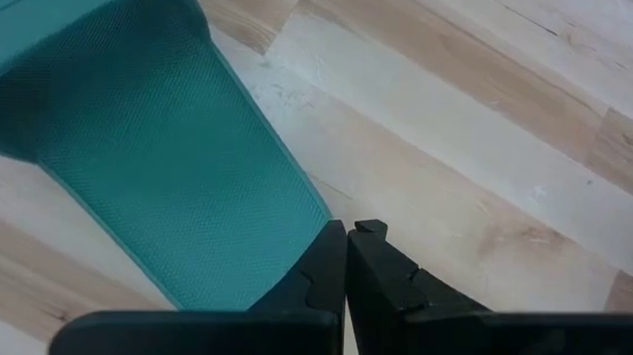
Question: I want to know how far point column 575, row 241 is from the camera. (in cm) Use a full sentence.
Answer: The camera sees point column 575, row 241 at a depth of 21.7 cm.

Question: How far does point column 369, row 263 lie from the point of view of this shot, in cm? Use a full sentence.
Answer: In camera coordinates, point column 369, row 263 has a depth of 7.8 cm.

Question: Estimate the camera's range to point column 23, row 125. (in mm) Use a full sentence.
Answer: Along the camera's viewing axis, point column 23, row 125 is 144 mm out.

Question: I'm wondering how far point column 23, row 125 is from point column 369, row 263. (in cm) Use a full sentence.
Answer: The segment joining point column 369, row 263 and point column 23, row 125 has a length of 14.9 cm.

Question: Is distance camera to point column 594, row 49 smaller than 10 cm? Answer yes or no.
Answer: no

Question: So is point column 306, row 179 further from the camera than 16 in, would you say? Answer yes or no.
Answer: no

